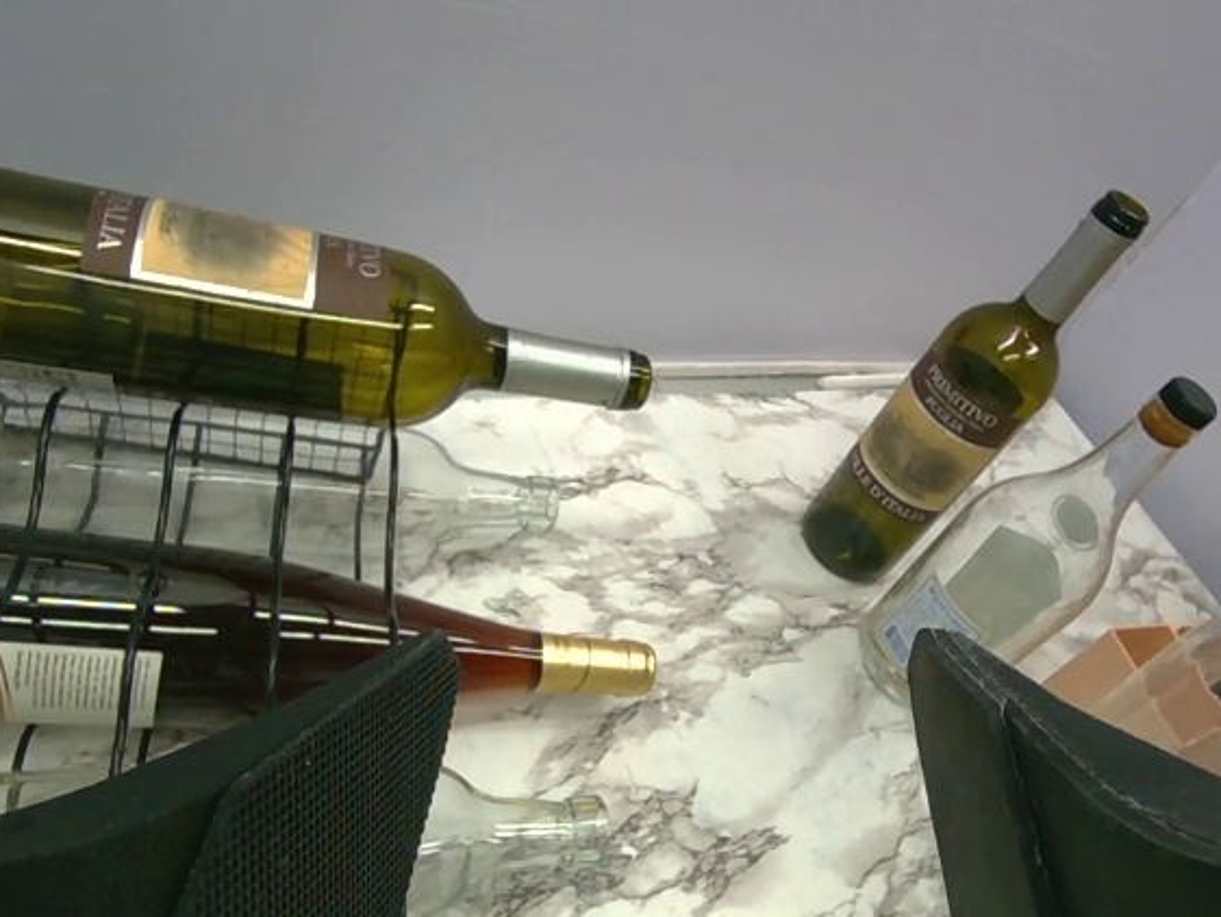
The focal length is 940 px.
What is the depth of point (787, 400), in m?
0.760
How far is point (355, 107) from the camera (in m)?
0.456
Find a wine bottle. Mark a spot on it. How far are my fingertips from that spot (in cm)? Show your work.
Where the fingertips would meet: pixel (679, 652), depth ~ 14.9 cm
Wine bottle: pixel (976, 390), depth ~ 53.5 cm
Forward = object depth - fingertip depth = 53.5 - 14.9 = 38.6 cm
Right of the fingertips ~ 15.0 cm
Down from the fingertips ~ -10.0 cm
Total distance = sqrt(forward**2 + right**2 + down**2) = sqrt(38.6**2 + 15.0**2 + (-10.0)**2) = 42.6 cm
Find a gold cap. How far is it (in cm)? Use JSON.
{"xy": [592, 663], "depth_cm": 46.3}
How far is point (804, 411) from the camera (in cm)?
76.2
